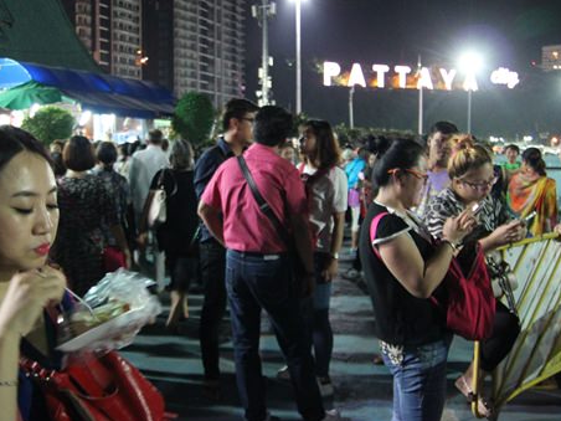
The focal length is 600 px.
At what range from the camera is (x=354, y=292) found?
812 cm

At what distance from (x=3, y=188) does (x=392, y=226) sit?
1.74m

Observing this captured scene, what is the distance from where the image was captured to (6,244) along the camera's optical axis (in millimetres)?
1345

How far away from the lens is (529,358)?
4.28 meters

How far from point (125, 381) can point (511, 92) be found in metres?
83.2

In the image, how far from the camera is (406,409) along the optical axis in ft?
9.14

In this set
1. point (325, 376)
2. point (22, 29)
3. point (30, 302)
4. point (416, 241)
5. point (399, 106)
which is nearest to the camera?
point (30, 302)

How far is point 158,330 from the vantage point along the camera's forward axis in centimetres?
627

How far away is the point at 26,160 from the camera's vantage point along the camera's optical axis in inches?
54.9

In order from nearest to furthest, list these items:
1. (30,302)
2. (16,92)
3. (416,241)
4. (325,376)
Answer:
(30,302) < (416,241) < (325,376) < (16,92)

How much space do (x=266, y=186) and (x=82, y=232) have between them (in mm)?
1750

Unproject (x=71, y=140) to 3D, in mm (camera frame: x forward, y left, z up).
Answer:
(4608, 1638, 544)

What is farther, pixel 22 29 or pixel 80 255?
pixel 22 29

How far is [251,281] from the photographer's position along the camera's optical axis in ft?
12.4

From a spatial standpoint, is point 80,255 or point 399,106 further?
point 399,106

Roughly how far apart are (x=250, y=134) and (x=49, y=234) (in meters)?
3.41

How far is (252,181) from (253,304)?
0.80 m

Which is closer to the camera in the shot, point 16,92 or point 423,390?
point 423,390

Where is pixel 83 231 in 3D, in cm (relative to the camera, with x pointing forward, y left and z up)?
(467, 156, -17)

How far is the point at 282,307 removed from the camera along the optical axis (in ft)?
12.5

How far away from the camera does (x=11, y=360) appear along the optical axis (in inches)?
47.7

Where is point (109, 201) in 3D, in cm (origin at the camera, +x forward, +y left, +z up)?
(481, 139, 7)

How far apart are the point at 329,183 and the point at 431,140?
147 centimetres
